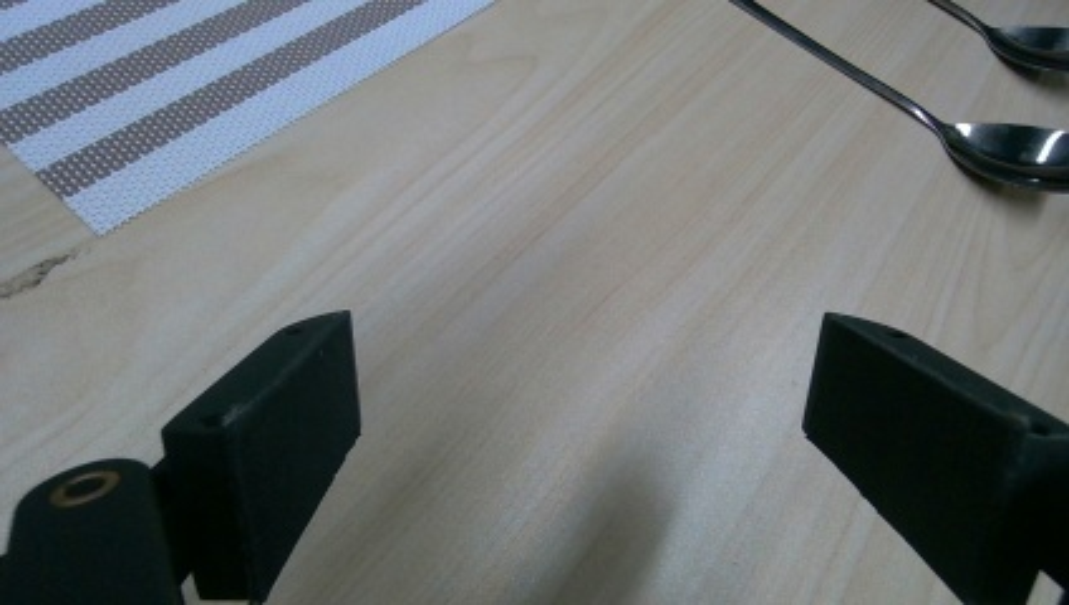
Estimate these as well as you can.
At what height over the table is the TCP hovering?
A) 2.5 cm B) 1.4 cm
A)
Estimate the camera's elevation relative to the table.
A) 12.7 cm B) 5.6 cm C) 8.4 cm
A)
